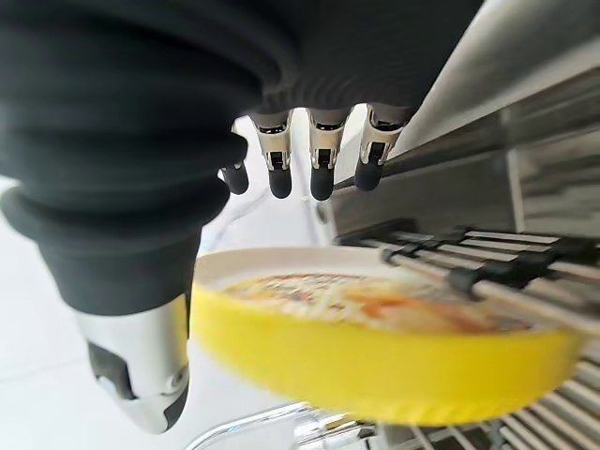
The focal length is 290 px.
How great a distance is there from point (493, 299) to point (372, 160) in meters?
0.083

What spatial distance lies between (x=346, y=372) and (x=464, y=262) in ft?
0.311

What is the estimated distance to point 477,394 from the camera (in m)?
0.108

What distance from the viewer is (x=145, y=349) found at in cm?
8.2

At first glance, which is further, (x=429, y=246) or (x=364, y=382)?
(x=429, y=246)

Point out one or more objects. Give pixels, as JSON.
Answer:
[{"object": "yellow plate", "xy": [375, 347]}]

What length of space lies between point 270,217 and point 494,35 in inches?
17.65

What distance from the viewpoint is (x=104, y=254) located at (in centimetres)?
6.1

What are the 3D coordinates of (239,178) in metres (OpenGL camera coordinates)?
(-0.026, 0.036, -0.170)

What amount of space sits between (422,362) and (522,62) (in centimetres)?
10.8

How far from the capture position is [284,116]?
0.377ft

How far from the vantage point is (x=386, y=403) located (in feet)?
0.380

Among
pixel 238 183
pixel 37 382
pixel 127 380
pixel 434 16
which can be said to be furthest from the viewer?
pixel 37 382

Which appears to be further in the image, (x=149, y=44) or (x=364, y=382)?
(x=364, y=382)

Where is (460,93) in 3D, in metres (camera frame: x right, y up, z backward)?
(0.073, 0.062, -0.124)

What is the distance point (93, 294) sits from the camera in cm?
6.8

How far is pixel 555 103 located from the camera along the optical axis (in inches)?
6.48

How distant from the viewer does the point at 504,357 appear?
103 mm
